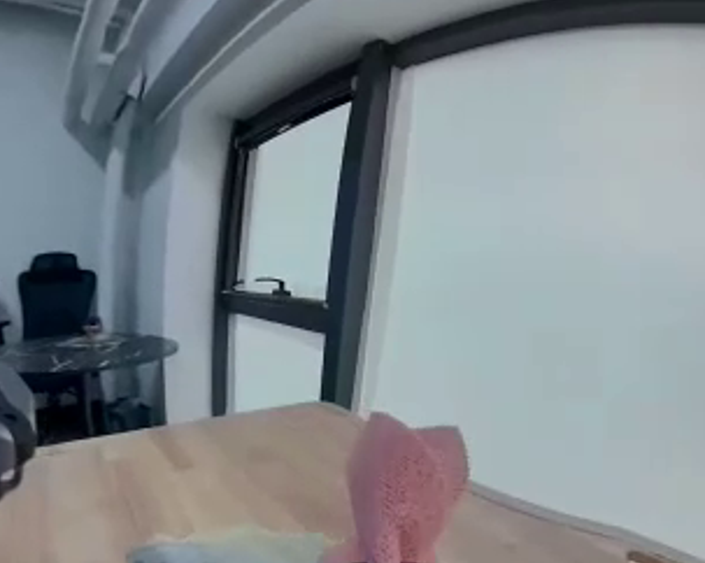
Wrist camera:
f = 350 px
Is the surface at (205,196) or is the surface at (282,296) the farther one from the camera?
The surface at (205,196).
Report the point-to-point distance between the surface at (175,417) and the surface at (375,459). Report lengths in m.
That's roughly 1.83 m.
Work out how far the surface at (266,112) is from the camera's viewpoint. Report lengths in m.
Maybe 1.61 m.
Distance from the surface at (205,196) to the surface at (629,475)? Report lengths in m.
1.92 m
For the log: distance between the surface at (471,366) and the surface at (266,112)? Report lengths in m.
The distance is about 1.41 m.
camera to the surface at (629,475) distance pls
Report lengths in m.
About 0.54 m.
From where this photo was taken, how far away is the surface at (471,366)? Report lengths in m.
I'd say 0.86 m.
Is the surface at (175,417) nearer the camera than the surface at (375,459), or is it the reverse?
The surface at (375,459) is nearer the lens.
